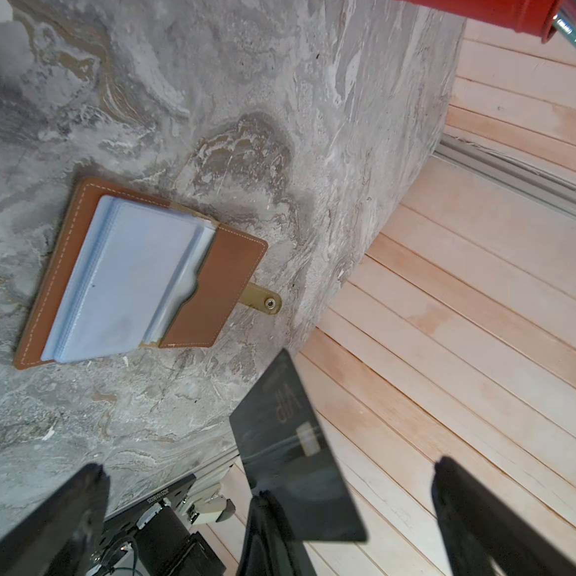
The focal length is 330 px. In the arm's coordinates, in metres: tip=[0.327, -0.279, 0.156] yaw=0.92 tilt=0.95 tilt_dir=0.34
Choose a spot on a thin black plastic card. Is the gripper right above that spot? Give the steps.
Thin black plastic card: pixel (294, 443)
Going straight down, the gripper lands at: (17, 234)
Error right in the picture ≈ 0.017 m
Error up in the picture ≈ -0.017 m
Picture right, in the arm's axes = (cos(yaw), sin(yaw)) = (cos(0.92), sin(0.92)) = (0.606, 0.796)
Picture up, in the arm's axes = (-sin(yaw), cos(yaw)) = (-0.796, 0.606)
Move = error right × picture right + error up × picture up = 0.017 × (0.606, 0.796) + (-0.017) × (-0.796, 0.606) = (0.024, 0.003) m
Goal = tip + move = (0.327, -0.279) + (0.024, 0.003) = (0.351, -0.276) m
Distance to move = √(0.024² + 0.003²) = 0.024 m
Lined up (within 0.02 m)? 0.024 ≥ 0.02, so no
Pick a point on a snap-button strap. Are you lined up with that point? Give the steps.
Snap-button strap: pixel (263, 302)
Going straight down, the gripper lands at: (17, 234)
Error right in the picture ≈ 0.129 m
Error up in the picture ≈ -0.162 m
Picture right, in the arm's axes = (cos(yaw), sin(yaw)) = (cos(0.92), sin(0.92)) = (0.606, 0.796)
Picture up, in the arm's axes = (-sin(yaw), cos(yaw)) = (-0.796, 0.606)
Move = error right × picture right + error up × picture up = 0.129 × (0.606, 0.796) + (-0.162) × (-0.796, 0.606) = (0.207, 0.005) m
Goal = tip + move = (0.327, -0.279) + (0.207, 0.005) = (0.534, -0.274) m
Distance to move = √(0.207² + 0.005²) = 0.207 m
Lined up (within 0.02 m)? 0.207 ≥ 0.02, so no
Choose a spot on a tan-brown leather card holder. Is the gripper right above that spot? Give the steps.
Tan-brown leather card holder: pixel (211, 289)
Going straight down, the gripper lands at: (17, 234)
Error right in the picture ≈ 0.083 m
Error up in the picture ≈ -0.107 m
Picture right, in the arm's axes = (cos(yaw), sin(yaw)) = (cos(0.92), sin(0.92)) = (0.606, 0.796)
Picture up, in the arm's axes = (-sin(yaw), cos(yaw)) = (-0.796, 0.606)
Move = error right × picture right + error up × picture up = 0.083 × (0.606, 0.796) + (-0.107) × (-0.796, 0.606) = (0.135, 0.001) m
Goal = tip + move = (0.327, -0.279) + (0.135, 0.001) = (0.462, -0.278) m
Distance to move = √(0.135² + 0.001²) = 0.135 m
Lined up (within 0.02 m)? 0.135 ≥ 0.02, so no
